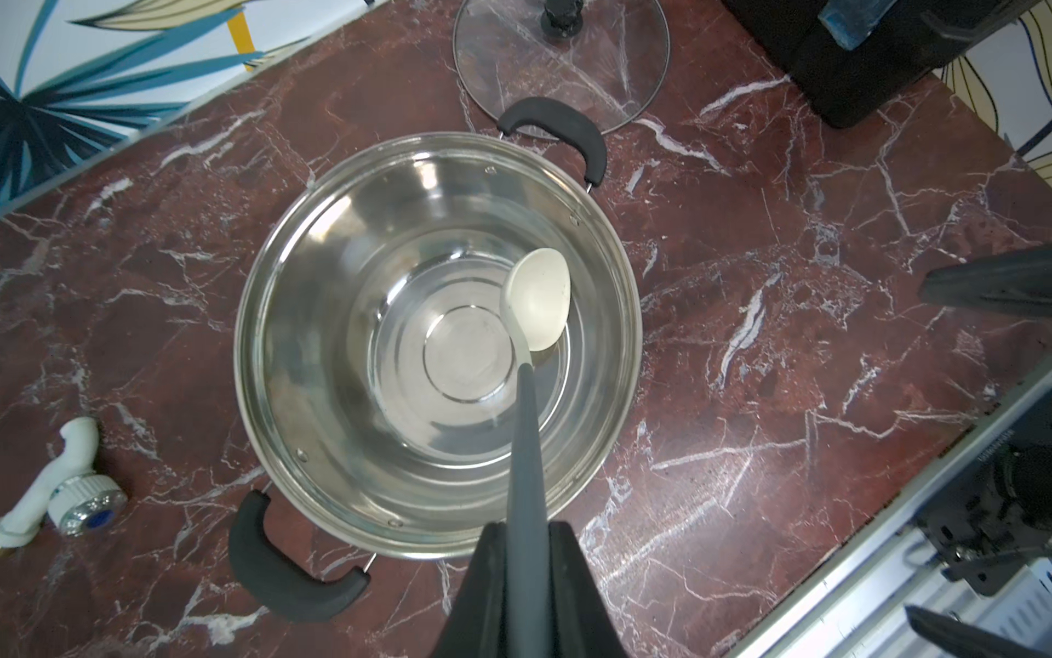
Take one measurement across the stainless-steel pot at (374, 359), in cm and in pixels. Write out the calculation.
Physical size: about 25.8 cm
Edge pixels: (247, 429), (626, 255)
Size in pixels = sqrt((626 - 247)^2 + (429 - 255)^2) = 417 px
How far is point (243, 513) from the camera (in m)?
0.21
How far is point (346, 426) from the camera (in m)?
0.28
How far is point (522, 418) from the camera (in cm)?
13.0
